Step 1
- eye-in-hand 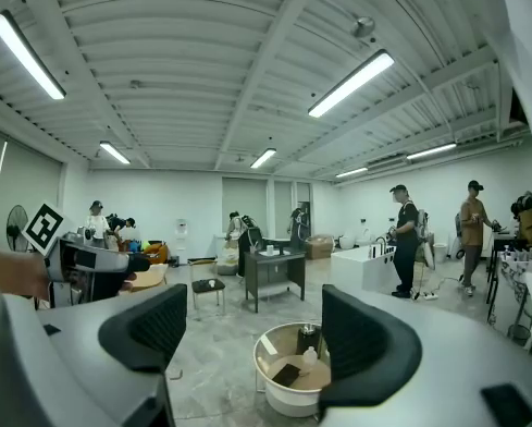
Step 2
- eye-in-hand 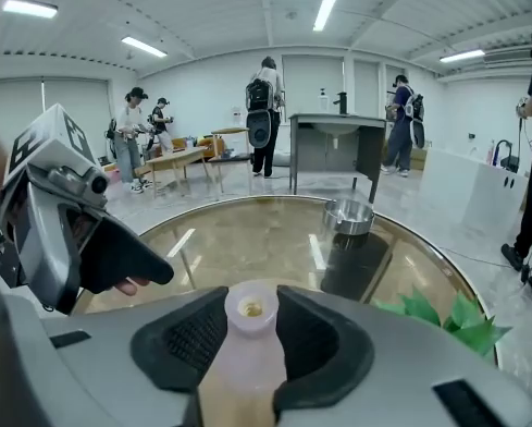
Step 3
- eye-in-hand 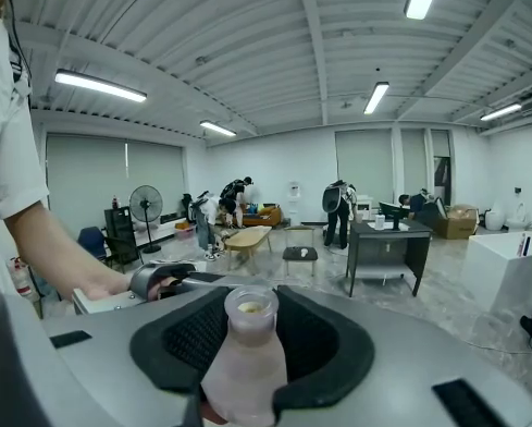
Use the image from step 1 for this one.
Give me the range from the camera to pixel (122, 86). I'd estimate 1.29 m.
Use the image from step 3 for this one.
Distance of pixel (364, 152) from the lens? It's 4.03 m away.
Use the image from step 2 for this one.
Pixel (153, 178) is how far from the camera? Close to 1.78 m.
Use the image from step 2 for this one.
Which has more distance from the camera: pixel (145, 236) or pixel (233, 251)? Pixel (233, 251) sits farther back.
